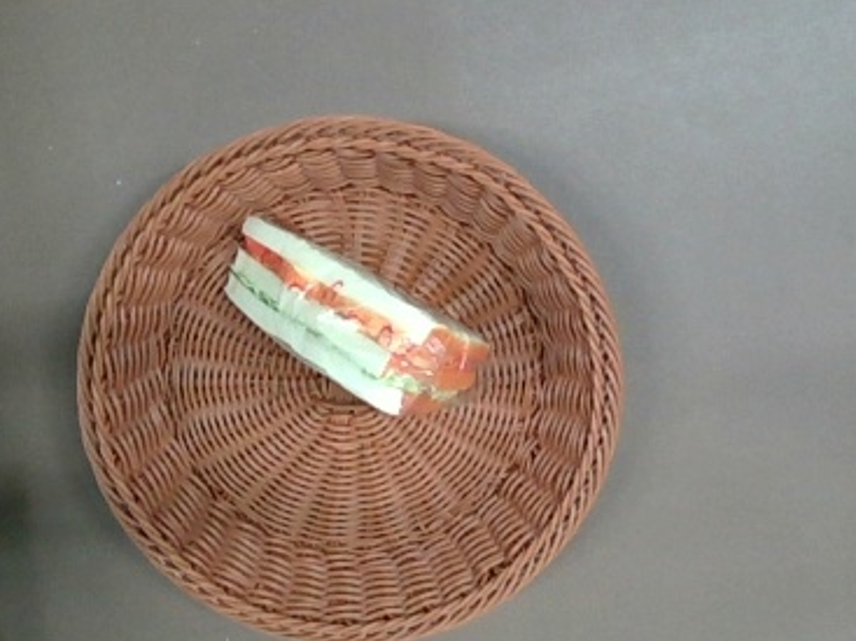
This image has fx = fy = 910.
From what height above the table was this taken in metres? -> 0.532m
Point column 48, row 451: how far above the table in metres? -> 0.000m
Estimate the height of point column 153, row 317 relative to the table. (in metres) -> 0.027m
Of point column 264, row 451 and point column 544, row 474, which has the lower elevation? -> point column 264, row 451
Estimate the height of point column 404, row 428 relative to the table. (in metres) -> 0.016m
